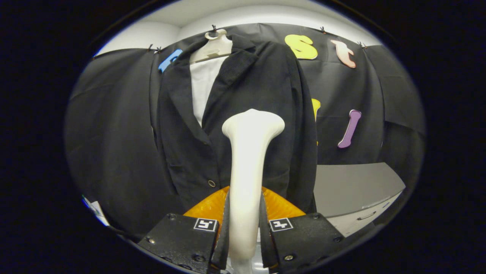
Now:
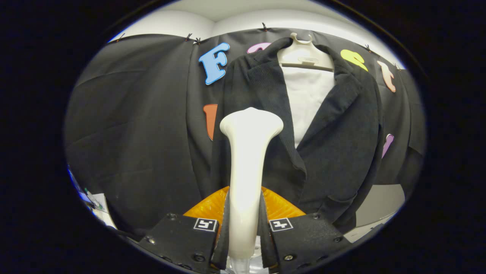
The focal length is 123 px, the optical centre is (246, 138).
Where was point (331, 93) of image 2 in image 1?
[219, 71]
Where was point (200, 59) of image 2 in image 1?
[159, 67]
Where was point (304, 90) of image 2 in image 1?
[204, 78]
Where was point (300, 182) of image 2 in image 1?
[209, 157]
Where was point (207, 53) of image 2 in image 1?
[165, 60]
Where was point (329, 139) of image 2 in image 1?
[225, 113]
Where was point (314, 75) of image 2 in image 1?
[212, 63]
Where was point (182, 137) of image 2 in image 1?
[150, 140]
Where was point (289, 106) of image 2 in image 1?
[192, 94]
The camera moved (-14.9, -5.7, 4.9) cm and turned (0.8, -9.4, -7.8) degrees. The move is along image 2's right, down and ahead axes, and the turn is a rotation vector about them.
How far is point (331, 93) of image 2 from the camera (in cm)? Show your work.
Same point in image 1: (219, 71)
Lens distortion: too large to triangulate
Depth by eye ~ 16.5 cm
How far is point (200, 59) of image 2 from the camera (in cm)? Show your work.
Same point in image 1: (159, 67)
Lens distortion: too large to triangulate
Depth by eye ~ 67.1 cm
